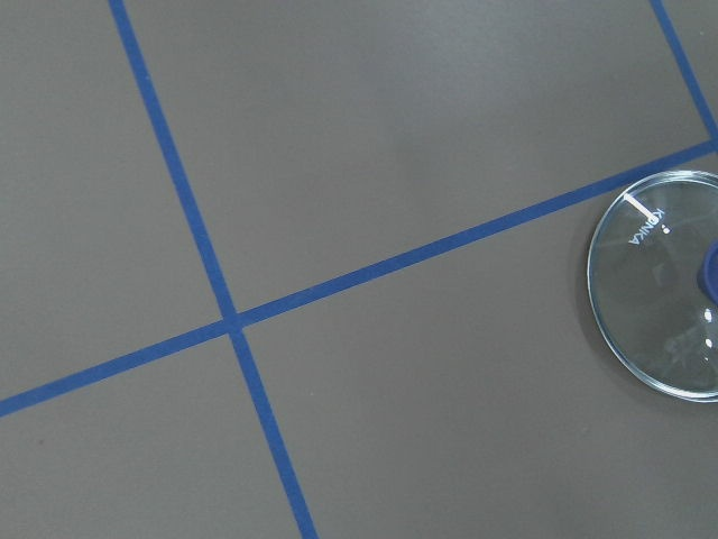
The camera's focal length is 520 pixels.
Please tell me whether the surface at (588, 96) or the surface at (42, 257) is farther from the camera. surface at (588, 96)
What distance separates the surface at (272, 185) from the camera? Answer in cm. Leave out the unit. 37.2
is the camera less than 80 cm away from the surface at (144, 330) yes
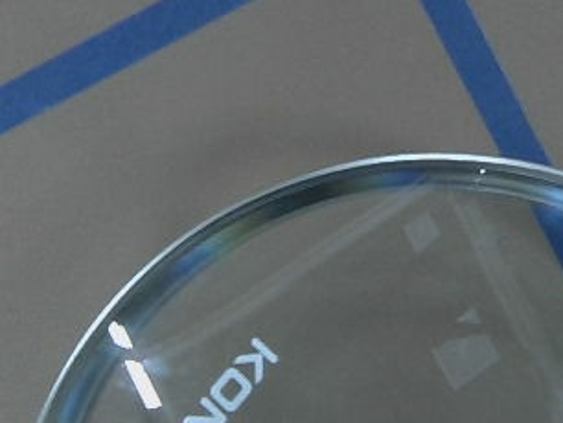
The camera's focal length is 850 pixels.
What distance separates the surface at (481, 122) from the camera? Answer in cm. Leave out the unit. 20.5
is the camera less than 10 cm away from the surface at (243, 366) no
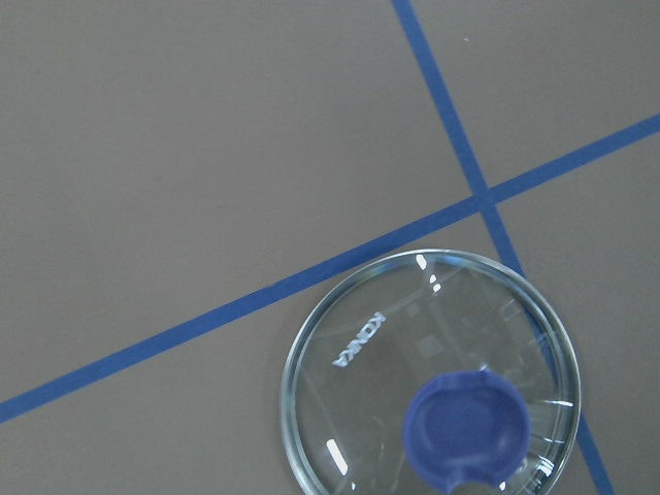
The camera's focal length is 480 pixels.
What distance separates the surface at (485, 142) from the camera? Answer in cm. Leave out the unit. 27.8
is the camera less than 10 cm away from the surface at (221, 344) no
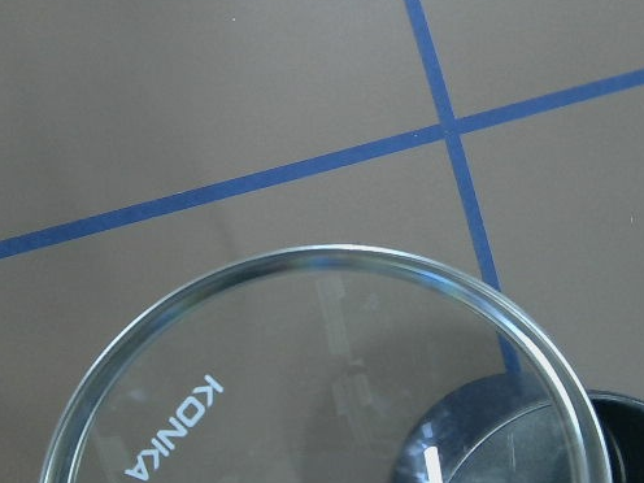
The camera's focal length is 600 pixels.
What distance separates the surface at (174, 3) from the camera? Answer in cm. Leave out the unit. 36.4
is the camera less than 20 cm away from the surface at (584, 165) no
